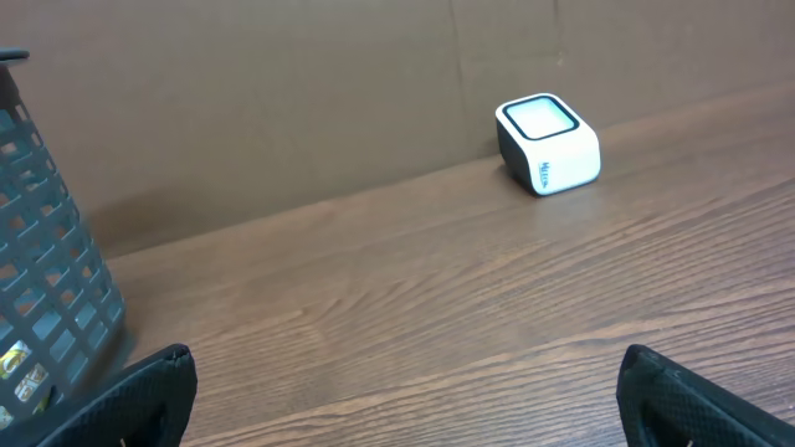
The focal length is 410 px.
Distance the end effector must still advance to draw even with the grey basket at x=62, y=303?
=> Still 18.8 centimetres.
Which way is the white barcode scanner, left or right of the gripper jaws?
=> Right!
Does the grey basket lie on the left-hand or right-hand side of the gripper?
=> Should be left.
